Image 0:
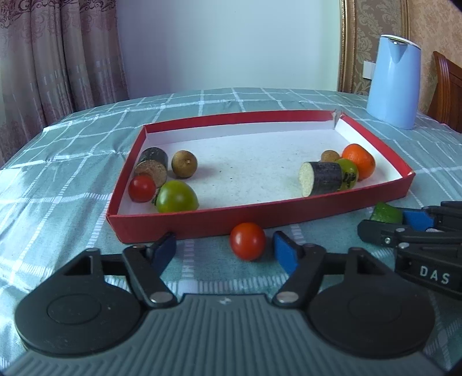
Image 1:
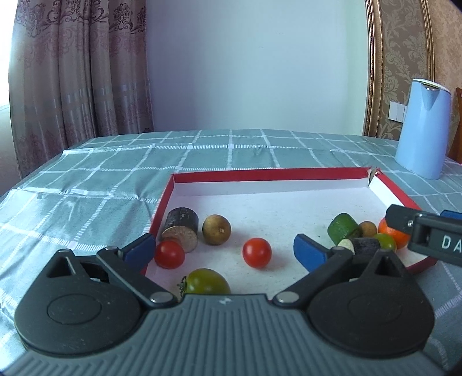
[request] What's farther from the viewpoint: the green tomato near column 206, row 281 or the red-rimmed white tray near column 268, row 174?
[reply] red-rimmed white tray
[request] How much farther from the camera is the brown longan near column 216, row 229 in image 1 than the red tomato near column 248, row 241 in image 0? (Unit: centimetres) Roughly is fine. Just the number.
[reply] 6
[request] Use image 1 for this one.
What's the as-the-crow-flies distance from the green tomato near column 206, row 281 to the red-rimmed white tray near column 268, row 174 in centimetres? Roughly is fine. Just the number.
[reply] 19
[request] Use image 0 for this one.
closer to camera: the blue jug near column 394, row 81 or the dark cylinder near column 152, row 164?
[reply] dark cylinder
